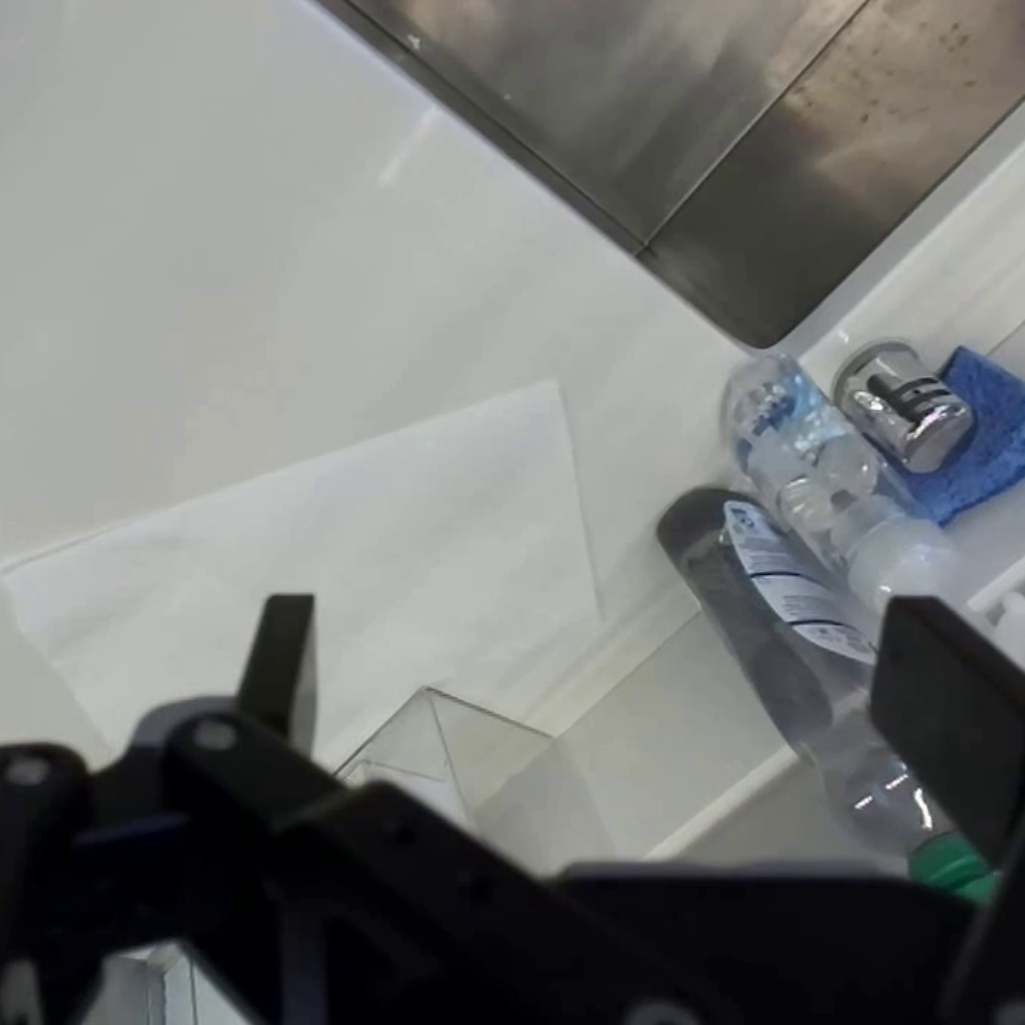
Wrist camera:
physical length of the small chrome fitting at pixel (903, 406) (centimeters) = 7
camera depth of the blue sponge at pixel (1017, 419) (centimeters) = 49
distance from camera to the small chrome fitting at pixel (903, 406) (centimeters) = 50
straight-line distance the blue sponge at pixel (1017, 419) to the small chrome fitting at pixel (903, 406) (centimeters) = 5
